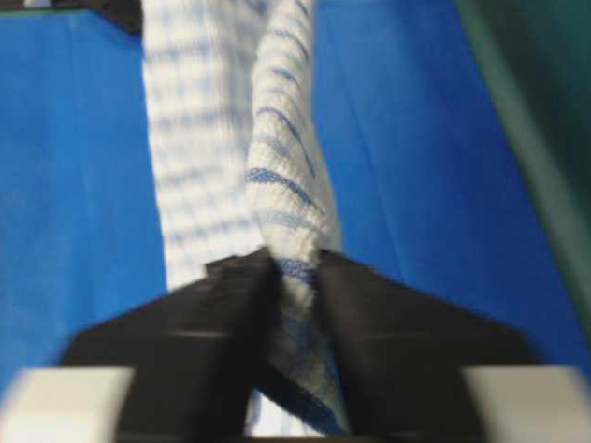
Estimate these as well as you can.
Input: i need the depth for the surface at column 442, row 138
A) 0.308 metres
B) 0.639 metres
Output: B
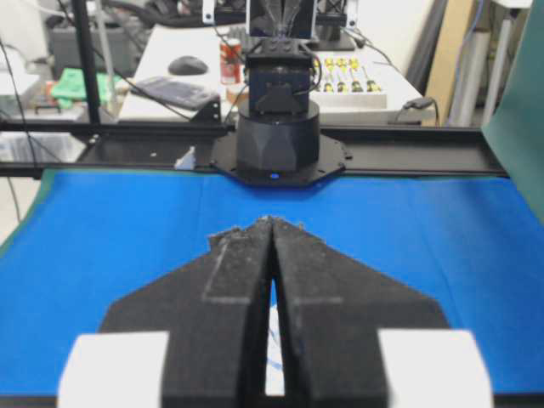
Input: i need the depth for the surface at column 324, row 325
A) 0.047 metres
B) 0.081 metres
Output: B
